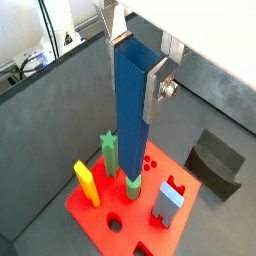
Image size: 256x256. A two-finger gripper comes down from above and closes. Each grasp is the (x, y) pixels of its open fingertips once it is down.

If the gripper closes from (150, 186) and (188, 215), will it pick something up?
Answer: Yes

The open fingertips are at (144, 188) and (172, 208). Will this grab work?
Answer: No

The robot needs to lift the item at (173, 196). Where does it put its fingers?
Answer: [[148, 197], [187, 211]]

